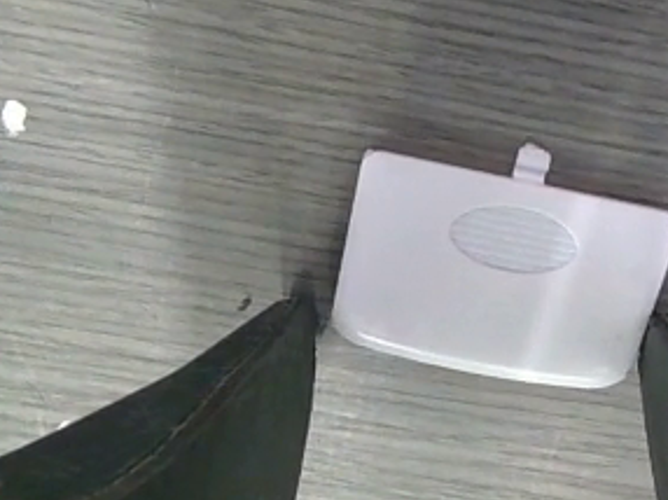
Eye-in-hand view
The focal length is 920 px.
> Work out how far point (540, 279) is from the camera's viewpoint. Answer in mm. Return JSON.
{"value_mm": 137}
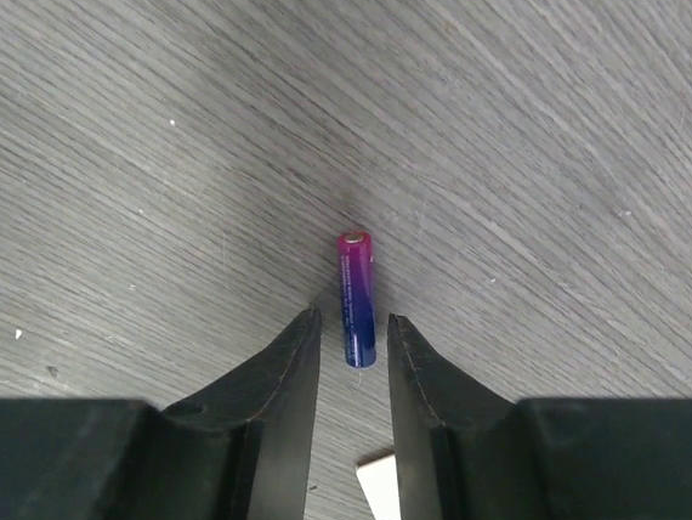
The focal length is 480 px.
> Work out how far point (189, 208) is from the camera's viewpoint. Answer in mm. Return JSON.
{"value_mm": 131}
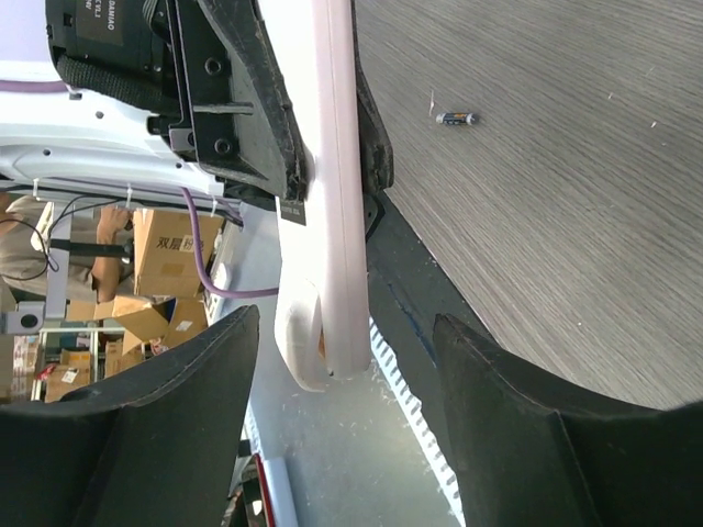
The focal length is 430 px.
> Work out how far point (622, 387) is from the camera's viewpoint. Answer in mm. Return JSON.
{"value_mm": 248}
